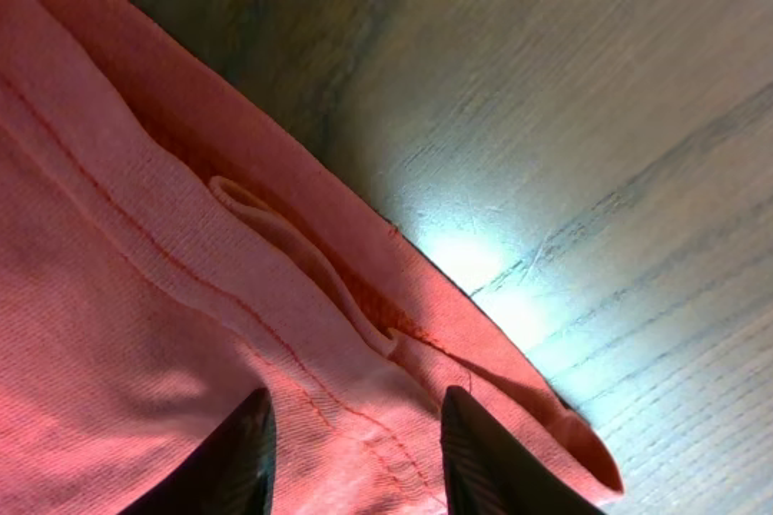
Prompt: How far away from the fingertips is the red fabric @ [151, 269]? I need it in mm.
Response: 50

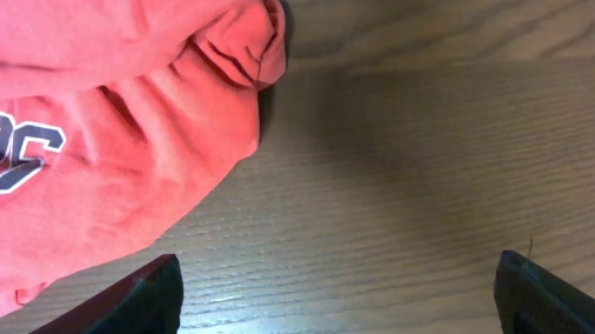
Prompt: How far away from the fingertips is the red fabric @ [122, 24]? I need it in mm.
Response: 225

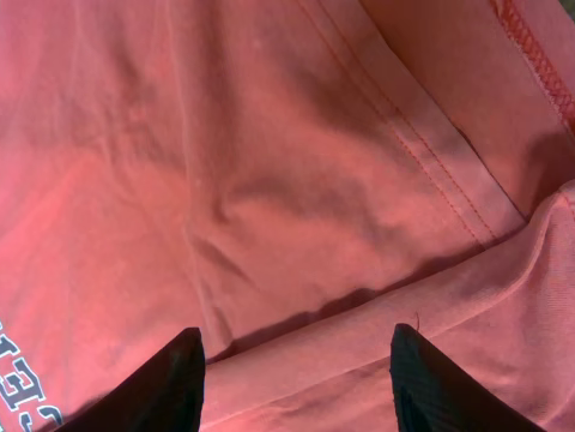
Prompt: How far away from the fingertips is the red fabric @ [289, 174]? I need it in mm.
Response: 98

